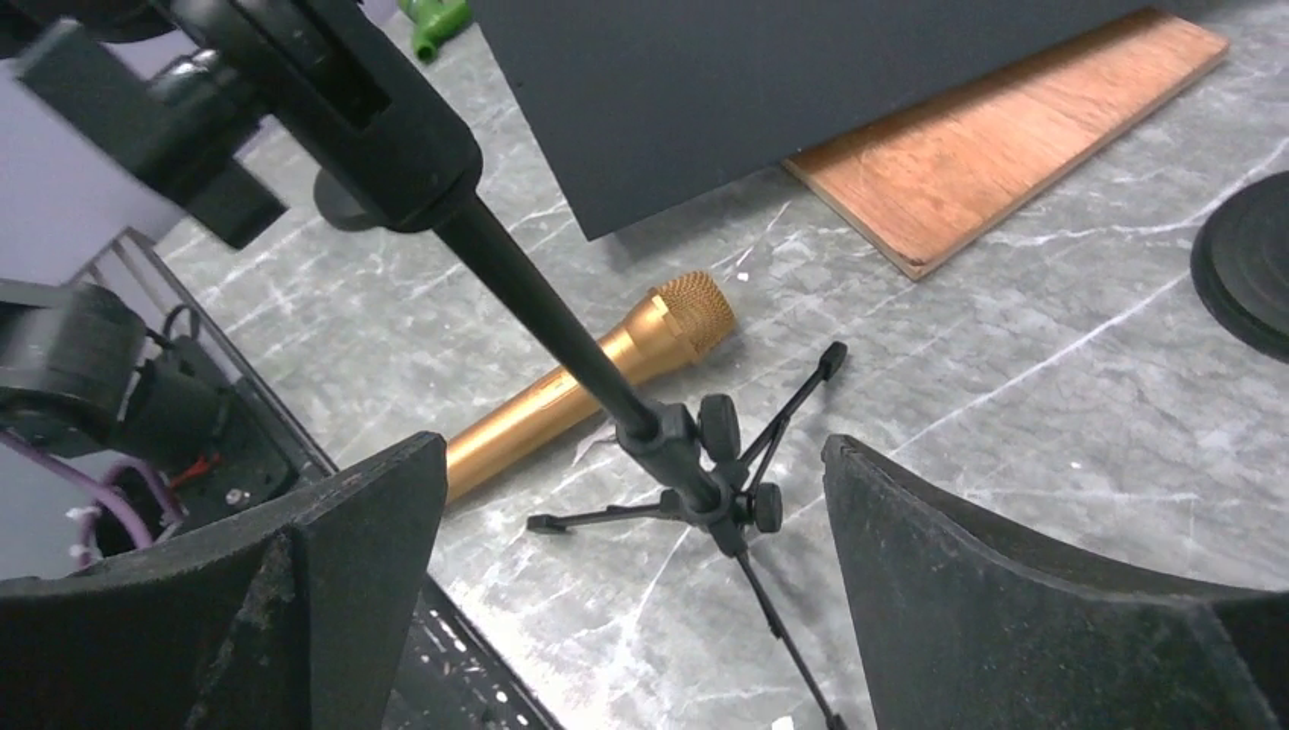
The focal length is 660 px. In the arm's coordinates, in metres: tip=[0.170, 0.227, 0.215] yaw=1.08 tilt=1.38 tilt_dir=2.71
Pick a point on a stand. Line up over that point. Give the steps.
Stand: pixel (754, 505)
Where the gripper would land: (761, 578)
Gap right in the image ≈ 0.003 m
Gap up in the image ≈ 0.026 m
Image right, in the arm's axes = (cos(yaw), sin(yaw)) = (cos(1.08), sin(1.08)) = (0.471, 0.882)
Image up, in the arm's axes = (-sin(yaw), cos(yaw)) = (-0.882, 0.471)
Move = gap right · image right + gap up · image up = 0.003 · (0.471, 0.882) + 0.026 · (-0.882, 0.471) = (-0.022, 0.015) m
New position = tip + move = (0.170, 0.227) + (-0.022, 0.015) = (0.148, 0.242) m
Distance to move = √((-0.022)² + 0.015²) = 0.027 m
Lined up before moving (within 0.02 m)? 0.027 ≥ 0.02, so no
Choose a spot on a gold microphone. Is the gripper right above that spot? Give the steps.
Gold microphone: pixel (678, 323)
Where the gripper would land: (761, 578)
Gap right in the image ≈ -0.033 m
Gap up in the image ≈ 0.133 m
Image right, in the arm's axes = (cos(yaw), sin(yaw)) = (cos(1.08), sin(1.08)) = (0.471, 0.882)
Image up, in the arm's axes = (-sin(yaw), cos(yaw)) = (-0.882, 0.471)
Move = gap right · image right + gap up · image up = -0.033 · (0.471, 0.882) + 0.133 · (-0.882, 0.471) = (-0.133, 0.034) m
New position = tip + move = (0.170, 0.227) + (-0.133, 0.034) = (0.037, 0.261) m
Distance to move = √((-0.133)² + 0.034²) = 0.137 m
Lined up (within 0.02 m)? 0.137 ≥ 0.02, so no
